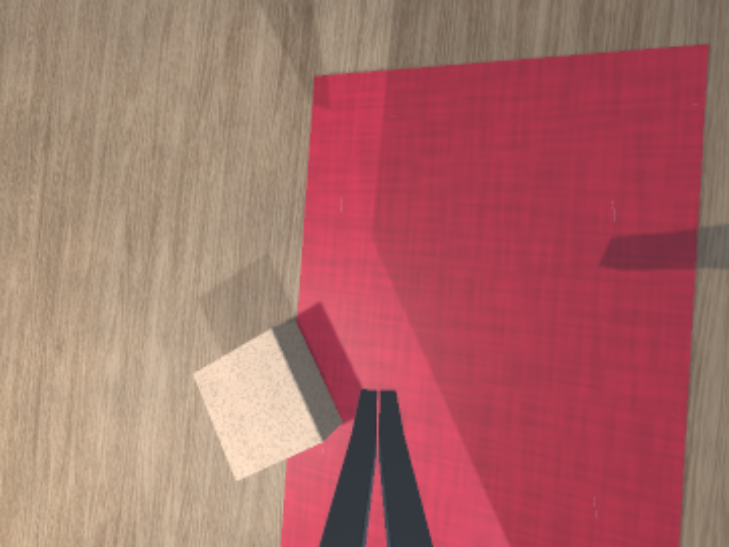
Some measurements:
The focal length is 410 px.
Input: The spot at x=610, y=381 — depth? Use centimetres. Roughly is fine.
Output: 23 cm
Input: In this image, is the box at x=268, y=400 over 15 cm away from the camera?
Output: yes
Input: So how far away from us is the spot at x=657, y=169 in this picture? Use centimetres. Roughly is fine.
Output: 22 cm
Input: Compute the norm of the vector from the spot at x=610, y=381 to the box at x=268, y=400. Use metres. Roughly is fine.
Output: 0.20 m
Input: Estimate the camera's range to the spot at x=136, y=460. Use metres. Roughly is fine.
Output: 0.35 m
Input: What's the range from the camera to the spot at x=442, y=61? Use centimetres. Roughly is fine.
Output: 25 cm
